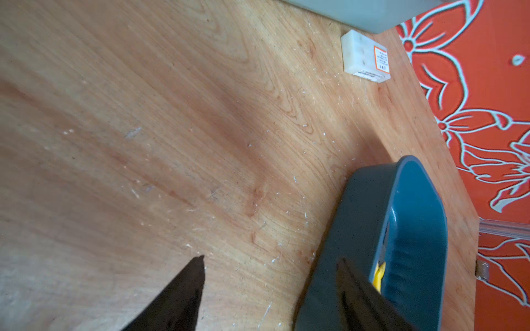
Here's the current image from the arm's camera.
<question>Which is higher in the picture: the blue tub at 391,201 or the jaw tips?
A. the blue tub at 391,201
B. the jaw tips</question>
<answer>A. the blue tub at 391,201</answer>
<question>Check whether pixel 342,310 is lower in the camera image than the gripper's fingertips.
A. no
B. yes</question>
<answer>B. yes</answer>
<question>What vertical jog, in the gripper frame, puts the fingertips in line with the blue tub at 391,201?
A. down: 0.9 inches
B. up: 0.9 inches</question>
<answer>A. down: 0.9 inches</answer>
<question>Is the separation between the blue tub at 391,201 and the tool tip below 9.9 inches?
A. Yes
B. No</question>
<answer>A. Yes</answer>
